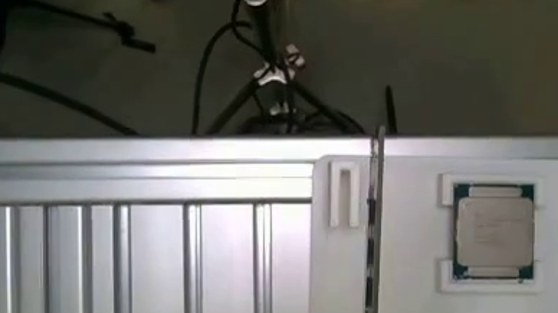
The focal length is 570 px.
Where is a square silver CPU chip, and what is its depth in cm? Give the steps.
Location: (495, 214)
Opposite edges: (493, 278), (494, 185)
Size in pixels = √((494 - 493)² + (278 - 185)²) = 93 px
Real size ≈ 5.1 cm
Distance = focal length × real size / size in pixels = 570 × 5.1 / 93 = 31.3 cm
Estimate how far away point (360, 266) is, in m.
0.316
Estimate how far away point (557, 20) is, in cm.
121.2
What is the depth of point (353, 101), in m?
1.183
